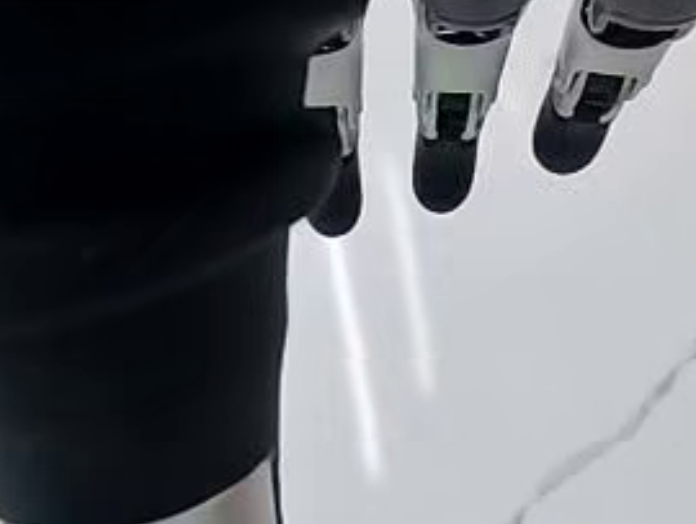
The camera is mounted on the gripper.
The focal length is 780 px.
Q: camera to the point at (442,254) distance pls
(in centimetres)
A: 64.3
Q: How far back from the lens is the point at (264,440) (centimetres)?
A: 6.4
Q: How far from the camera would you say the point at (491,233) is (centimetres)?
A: 63.5
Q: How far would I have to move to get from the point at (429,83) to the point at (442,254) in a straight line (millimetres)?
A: 459
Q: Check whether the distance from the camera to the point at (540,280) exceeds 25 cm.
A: yes
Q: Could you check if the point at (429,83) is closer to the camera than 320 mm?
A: yes
